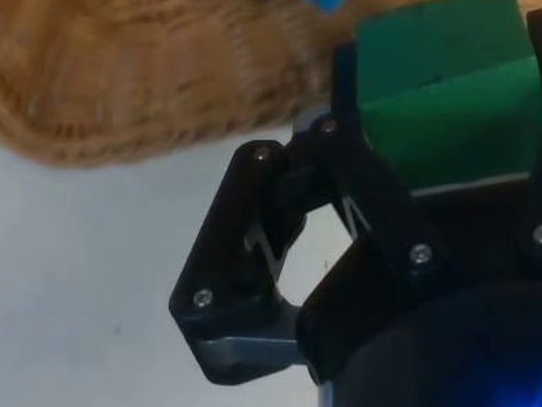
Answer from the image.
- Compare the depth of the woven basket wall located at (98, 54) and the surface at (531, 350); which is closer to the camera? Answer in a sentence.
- The surface at (531, 350) is closer.
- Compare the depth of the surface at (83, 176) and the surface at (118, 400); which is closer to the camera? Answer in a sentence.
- The surface at (83, 176) is closer.
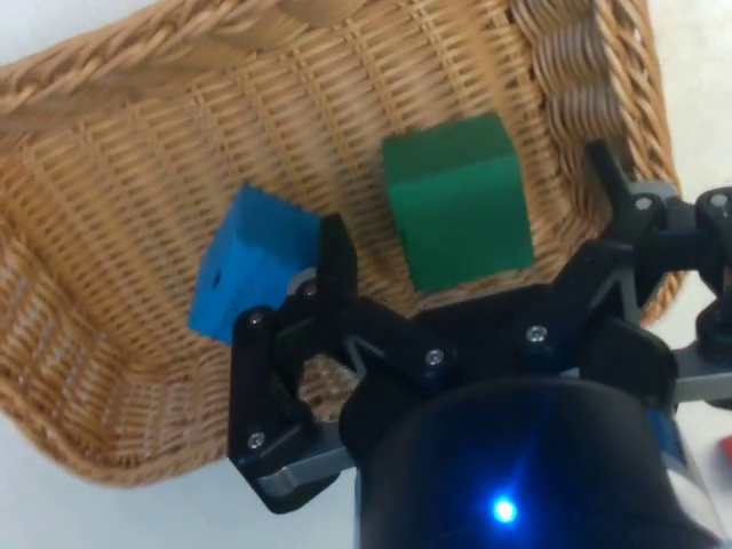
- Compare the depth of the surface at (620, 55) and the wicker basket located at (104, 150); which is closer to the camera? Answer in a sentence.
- The surface at (620, 55) is closer.
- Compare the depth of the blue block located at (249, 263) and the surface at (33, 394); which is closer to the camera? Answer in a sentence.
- The blue block located at (249, 263) is closer.
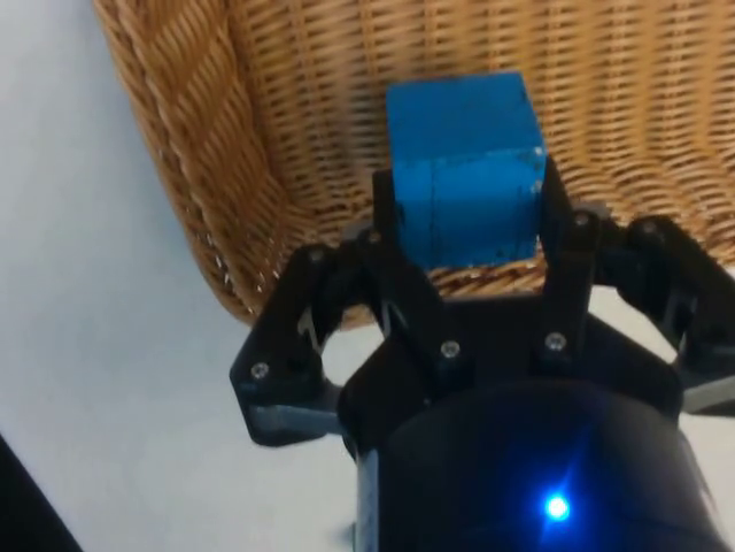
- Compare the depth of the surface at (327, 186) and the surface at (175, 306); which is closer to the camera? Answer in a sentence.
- The surface at (327, 186) is closer.
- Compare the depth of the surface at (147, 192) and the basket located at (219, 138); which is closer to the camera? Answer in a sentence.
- The basket located at (219, 138) is closer.
